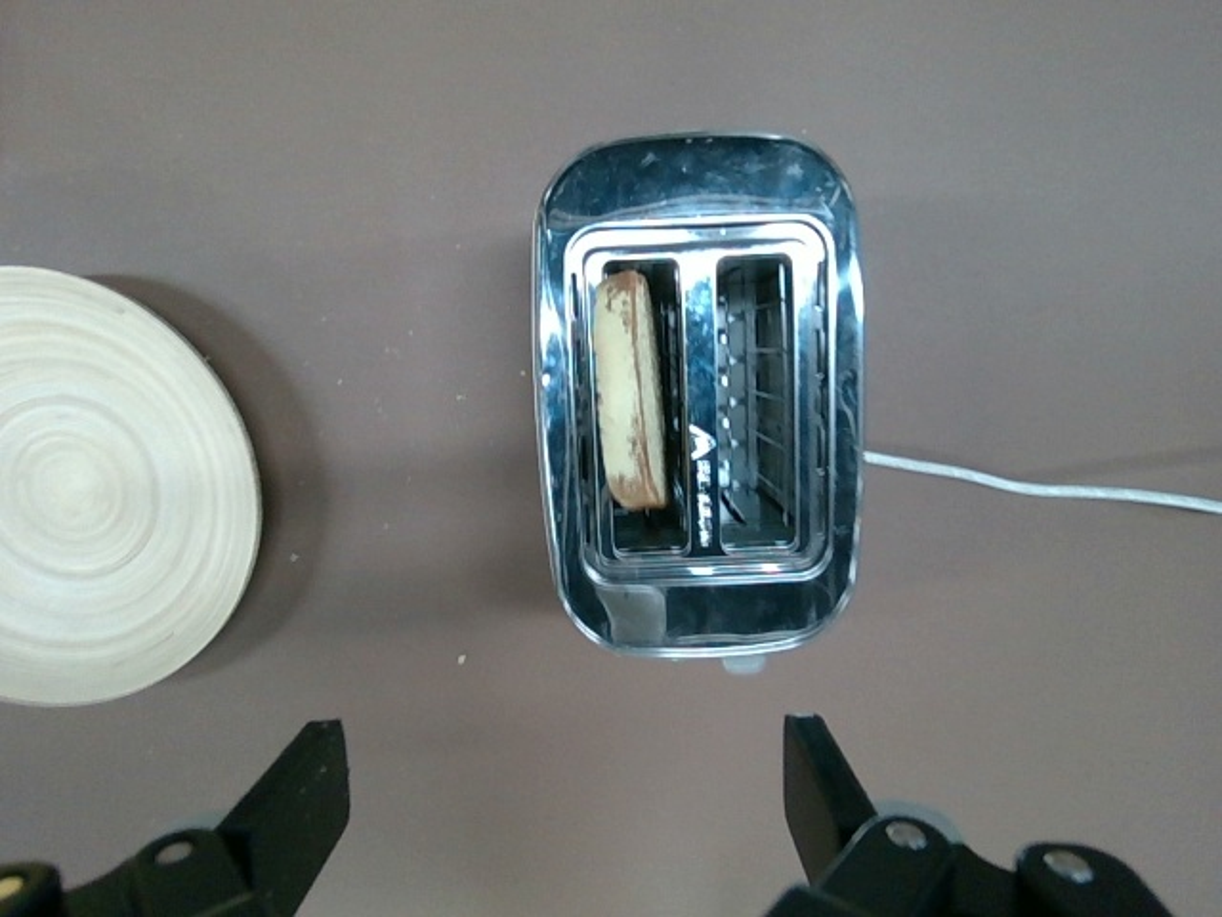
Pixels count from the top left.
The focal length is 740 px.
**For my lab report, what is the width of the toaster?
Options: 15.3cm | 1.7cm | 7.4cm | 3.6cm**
15.3cm

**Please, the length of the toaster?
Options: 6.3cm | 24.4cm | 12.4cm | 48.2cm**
24.4cm

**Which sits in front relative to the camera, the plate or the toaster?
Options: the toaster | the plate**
the toaster

